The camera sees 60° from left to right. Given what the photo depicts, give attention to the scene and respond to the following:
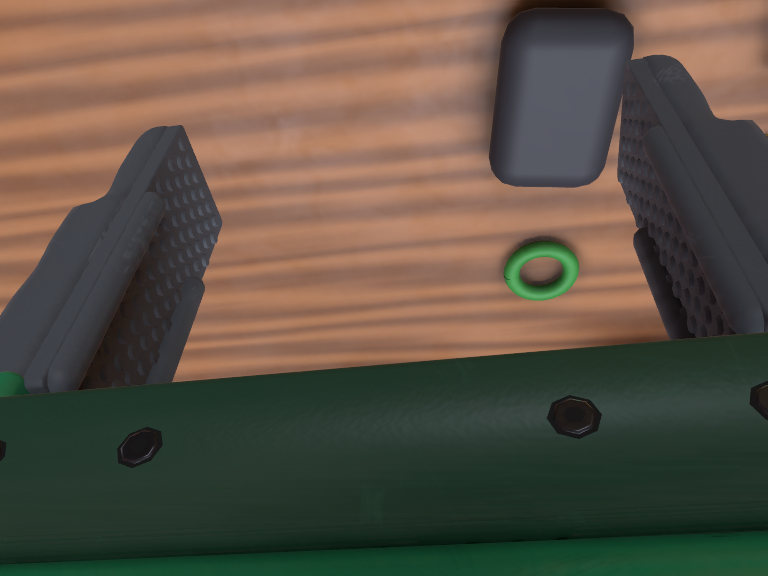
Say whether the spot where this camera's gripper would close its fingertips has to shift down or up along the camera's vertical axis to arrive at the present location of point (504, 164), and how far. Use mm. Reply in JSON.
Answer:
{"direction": "up", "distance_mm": 31}

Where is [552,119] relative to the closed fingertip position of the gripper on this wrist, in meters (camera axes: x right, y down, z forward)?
(0.075, -0.048, 0.162)

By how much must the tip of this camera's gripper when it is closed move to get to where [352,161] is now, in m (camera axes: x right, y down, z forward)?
(-0.022, -0.039, 0.217)

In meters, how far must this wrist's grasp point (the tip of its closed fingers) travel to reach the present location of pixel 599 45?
0.181

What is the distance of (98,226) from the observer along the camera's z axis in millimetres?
119

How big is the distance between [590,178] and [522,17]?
0.088 metres

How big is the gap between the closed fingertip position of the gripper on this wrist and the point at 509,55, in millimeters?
174

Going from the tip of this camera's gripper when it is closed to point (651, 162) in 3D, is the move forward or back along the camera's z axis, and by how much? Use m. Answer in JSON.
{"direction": "back", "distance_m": 0.038}

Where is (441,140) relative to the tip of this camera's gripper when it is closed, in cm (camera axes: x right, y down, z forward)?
(2.7, -4.8, 20.5)

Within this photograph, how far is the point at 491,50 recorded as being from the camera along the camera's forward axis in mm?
322

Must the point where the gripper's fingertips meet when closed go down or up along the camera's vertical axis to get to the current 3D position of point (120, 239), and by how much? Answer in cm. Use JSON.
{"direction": "down", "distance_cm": 2.3}

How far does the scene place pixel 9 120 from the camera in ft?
1.182

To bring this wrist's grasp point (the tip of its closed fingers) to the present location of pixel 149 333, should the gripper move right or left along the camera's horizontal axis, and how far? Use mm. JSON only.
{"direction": "left", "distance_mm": 48}

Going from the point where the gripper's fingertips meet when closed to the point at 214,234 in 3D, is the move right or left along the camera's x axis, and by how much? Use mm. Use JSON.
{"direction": "left", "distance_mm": 45}

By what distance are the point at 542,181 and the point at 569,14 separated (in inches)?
3.17

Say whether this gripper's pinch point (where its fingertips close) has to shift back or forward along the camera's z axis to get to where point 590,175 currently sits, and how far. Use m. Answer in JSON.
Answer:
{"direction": "forward", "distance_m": 0.183}

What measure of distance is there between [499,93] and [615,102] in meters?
0.054

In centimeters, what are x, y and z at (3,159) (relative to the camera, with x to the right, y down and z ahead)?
(-21.7, -7.3, 37.7)

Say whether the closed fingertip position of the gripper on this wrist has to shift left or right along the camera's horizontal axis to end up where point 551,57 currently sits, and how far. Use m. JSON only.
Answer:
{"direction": "right", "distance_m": 0.070}

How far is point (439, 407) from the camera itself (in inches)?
2.55
